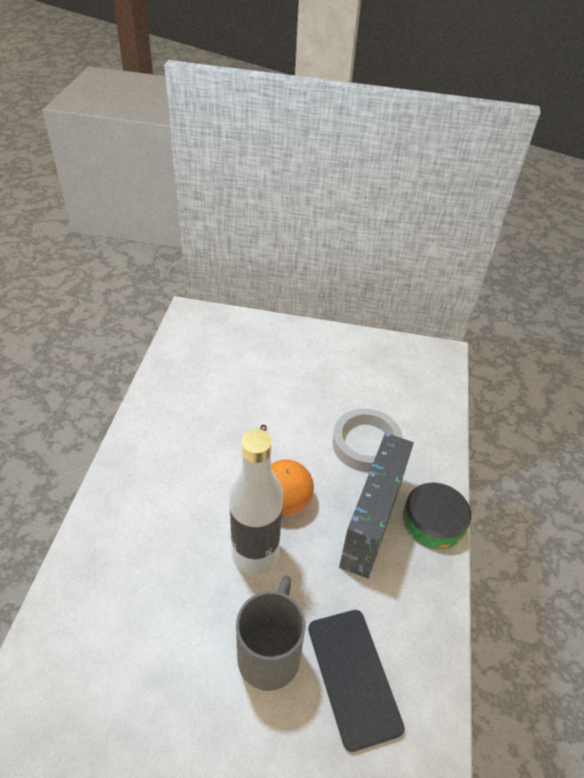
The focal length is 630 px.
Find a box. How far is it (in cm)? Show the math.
Position in the image: (375, 505)
Edges: (351, 572), (397, 437)
Span in the image = sqrt((397 - 351)^2 + (572 - 437)^2) = 143 px
Physical span: about 17.9 cm
Depth = focal length * physical span / span in the image = 630 * 17.9 / 143 = 78.9 cm
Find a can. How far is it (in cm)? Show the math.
Position in the image: (436, 515)
Edges: (405, 503), (468, 528)
Span in the image = sqrt((468 - 405)^2 + (528 - 503)^2) = 68 px
Physical span: about 8.4 cm
Depth = focal length * physical span / span in the image = 630 * 8.4 / 68 = 77.8 cm
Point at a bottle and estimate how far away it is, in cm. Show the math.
Position in the image: (255, 507)
Edges: (230, 502), (282, 502)
Span in the image = 282 - 230 = 52 px
Physical span: about 5.7 cm
Depth = focal length * physical span / span in the image = 630 * 5.7 / 52 = 69.1 cm
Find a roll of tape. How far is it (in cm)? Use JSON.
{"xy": [357, 419], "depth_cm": 94.3}
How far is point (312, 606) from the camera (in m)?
0.76
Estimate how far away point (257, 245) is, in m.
1.14
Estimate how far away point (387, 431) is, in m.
0.94
